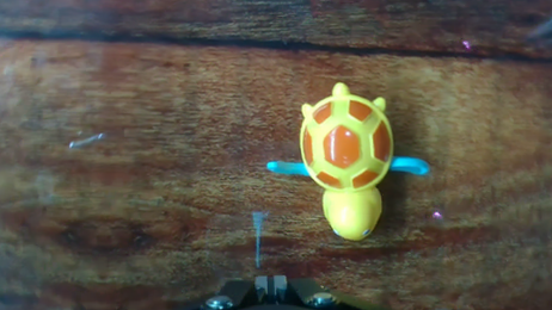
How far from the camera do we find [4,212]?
427 millimetres

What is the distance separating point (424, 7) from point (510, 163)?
139 millimetres

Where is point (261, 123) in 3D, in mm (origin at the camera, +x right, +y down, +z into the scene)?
(-12, -25, 421)

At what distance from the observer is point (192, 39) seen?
41.9 centimetres

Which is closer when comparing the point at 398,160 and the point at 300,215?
the point at 398,160

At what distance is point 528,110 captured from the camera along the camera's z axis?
0.417 m

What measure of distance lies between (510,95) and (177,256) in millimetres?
288

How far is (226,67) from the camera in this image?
420mm

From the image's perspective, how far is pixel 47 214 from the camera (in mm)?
426

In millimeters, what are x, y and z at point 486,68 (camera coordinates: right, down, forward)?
(164, -67, 417)

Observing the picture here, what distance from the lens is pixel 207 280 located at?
0.427 meters

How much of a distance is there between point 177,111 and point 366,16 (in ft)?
0.541

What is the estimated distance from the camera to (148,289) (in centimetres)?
42.8

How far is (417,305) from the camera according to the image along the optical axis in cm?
42.5

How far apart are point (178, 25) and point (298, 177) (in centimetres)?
15.1

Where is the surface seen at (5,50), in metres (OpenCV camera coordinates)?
(-0.211, -0.081, 0.422)

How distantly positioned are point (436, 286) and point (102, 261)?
10.31 inches

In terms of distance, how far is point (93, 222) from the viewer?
0.426m

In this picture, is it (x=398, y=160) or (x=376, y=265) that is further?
(x=376, y=265)

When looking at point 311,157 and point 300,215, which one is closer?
point 311,157

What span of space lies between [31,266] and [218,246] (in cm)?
14.6
